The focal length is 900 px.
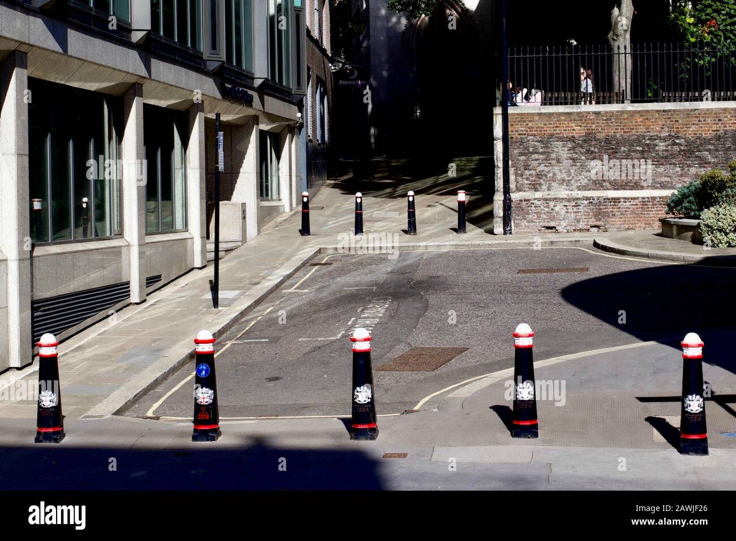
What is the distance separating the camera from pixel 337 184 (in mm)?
34844

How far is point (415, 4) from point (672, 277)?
24462 millimetres

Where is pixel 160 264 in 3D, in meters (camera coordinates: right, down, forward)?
(-4.16, -0.12, 18.11)

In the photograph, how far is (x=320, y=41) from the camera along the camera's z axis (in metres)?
35.4

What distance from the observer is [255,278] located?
60.7 feet

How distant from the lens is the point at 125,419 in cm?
990

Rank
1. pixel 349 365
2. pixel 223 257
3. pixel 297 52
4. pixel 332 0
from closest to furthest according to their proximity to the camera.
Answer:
pixel 349 365 → pixel 223 257 → pixel 297 52 → pixel 332 0

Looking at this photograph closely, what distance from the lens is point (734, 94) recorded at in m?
23.8

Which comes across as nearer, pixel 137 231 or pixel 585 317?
pixel 585 317

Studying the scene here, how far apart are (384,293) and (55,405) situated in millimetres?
8352

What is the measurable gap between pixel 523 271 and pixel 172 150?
7.96 metres

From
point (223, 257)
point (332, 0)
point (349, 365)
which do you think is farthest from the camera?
point (332, 0)

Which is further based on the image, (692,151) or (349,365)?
(692,151)

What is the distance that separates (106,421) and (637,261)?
38.3 feet

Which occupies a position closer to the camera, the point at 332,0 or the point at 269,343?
the point at 269,343

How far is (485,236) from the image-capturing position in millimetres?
22547

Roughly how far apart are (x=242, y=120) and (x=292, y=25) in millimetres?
5382

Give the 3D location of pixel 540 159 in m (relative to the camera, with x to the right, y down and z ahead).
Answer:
(4.41, -2.84, 23.05)

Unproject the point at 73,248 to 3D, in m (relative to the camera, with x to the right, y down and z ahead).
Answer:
(-4.76, -0.36, 14.62)

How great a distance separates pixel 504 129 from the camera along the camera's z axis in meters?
22.7

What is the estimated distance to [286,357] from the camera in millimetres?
12688

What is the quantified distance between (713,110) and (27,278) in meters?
17.2

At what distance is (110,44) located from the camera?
15289 millimetres
